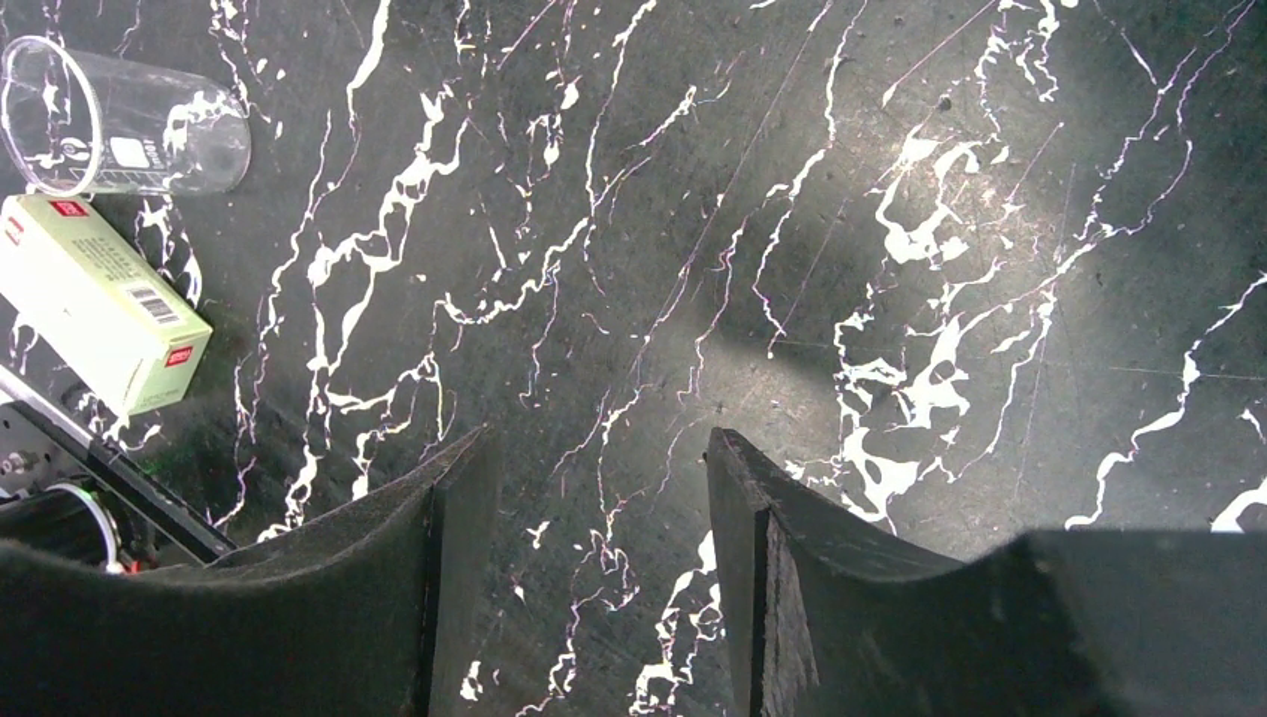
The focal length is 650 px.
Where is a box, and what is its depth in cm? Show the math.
Pixel: (120, 327)
Endpoints: (50, 342), (137, 254)
Apparent size = √((137 − 50)² + (342 − 254)²) = 124 px
Real size ≈ 6.2 cm
Distance from the camera = focal length × real size ÷ apparent size = 650 × 6.2 ÷ 124 = 32.5 cm
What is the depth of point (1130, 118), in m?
0.186
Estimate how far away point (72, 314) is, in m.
0.320
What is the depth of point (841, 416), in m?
0.234
